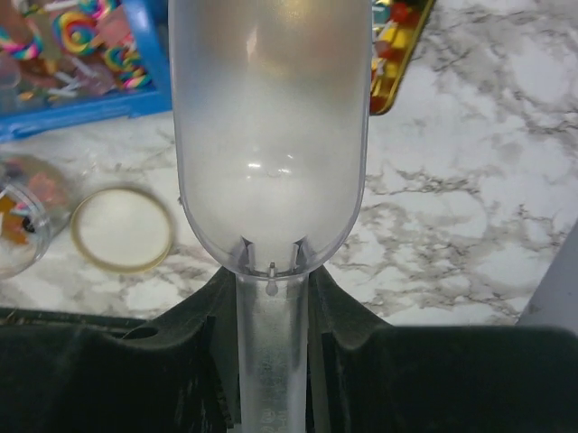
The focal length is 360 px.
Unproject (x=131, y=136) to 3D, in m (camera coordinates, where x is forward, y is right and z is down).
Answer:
(0.293, -0.134, -0.069)

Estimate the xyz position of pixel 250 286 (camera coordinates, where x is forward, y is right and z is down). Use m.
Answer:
(0.114, -0.013, 0.022)

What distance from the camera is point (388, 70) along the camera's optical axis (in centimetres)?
27.5

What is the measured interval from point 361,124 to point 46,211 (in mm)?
275

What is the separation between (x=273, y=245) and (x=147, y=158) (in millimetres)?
234

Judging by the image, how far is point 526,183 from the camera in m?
0.385

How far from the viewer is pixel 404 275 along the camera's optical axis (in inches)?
16.00

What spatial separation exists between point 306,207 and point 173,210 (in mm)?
244

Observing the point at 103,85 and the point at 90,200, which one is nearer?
the point at 103,85

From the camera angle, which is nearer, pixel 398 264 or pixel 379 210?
pixel 379 210

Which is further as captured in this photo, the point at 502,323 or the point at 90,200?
the point at 502,323

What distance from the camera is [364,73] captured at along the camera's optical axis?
104 mm

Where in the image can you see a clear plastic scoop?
[271, 135]

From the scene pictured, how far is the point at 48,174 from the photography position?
0.277m

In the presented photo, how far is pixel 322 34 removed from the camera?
9.8cm

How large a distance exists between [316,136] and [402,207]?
28.6cm

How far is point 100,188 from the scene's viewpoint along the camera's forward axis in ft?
1.003

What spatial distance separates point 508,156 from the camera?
0.368 metres
